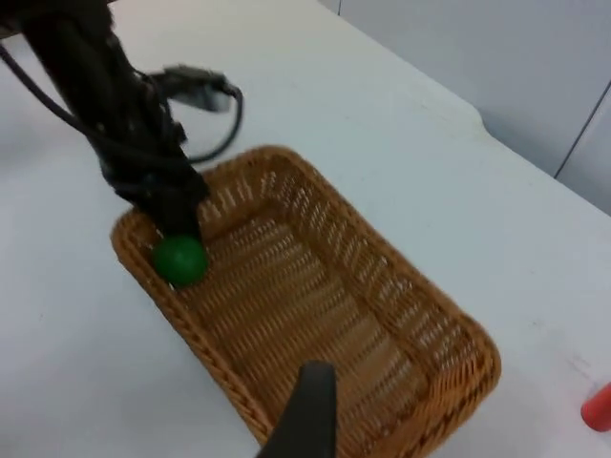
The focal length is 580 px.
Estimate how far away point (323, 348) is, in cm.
52.5
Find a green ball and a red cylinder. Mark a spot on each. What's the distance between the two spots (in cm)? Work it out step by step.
Green ball: pixel (179, 258), depth ~ 50.2 cm
Red cylinder: pixel (597, 407), depth ~ 50.1 cm
Offset across the image ~ 38.0 cm
Depth offset = 50.2 - 50.1 = 0.1 cm
Total distance = sqrt(offset across the image**2 + depth offset**2) = sqrt(38.0**2 + 0.1**2) = 38.0 cm
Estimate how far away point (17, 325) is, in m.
0.52
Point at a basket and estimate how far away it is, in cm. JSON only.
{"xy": [304, 283], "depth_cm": 56.8}
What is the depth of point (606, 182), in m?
0.71
